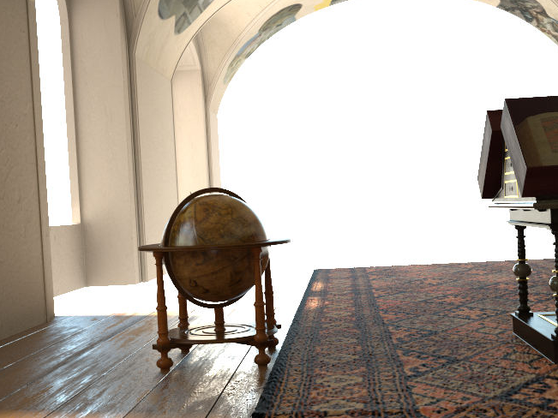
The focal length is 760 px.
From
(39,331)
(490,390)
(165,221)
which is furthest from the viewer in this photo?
(165,221)

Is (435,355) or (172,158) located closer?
(435,355)

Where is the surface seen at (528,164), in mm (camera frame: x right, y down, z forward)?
(1686, -297, 5132)

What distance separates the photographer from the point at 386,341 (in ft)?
21.8

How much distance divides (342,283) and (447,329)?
470 centimetres

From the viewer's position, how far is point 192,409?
15.7 feet

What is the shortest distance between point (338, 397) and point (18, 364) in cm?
320

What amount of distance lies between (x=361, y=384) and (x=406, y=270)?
8.47 meters

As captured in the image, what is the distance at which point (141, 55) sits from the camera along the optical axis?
1452cm

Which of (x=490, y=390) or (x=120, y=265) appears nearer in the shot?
(x=490, y=390)

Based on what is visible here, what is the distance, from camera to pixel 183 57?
2113 cm

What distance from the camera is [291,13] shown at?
22.2 metres

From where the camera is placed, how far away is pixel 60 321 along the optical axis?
9201mm

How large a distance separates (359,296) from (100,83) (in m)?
6.56

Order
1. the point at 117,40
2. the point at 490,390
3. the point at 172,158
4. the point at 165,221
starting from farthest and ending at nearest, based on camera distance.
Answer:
the point at 172,158
the point at 165,221
the point at 117,40
the point at 490,390

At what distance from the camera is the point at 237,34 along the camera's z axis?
21.0 metres

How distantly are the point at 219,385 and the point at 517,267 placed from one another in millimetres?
2850

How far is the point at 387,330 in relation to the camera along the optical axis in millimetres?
7193

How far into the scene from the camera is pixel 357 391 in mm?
4907

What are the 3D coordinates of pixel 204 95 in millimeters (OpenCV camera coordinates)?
(-2116, -3219, 21723)

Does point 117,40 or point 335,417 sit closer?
point 335,417

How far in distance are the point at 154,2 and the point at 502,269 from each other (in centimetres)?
782

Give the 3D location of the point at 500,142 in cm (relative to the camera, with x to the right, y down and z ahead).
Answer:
(183, -55, 630)
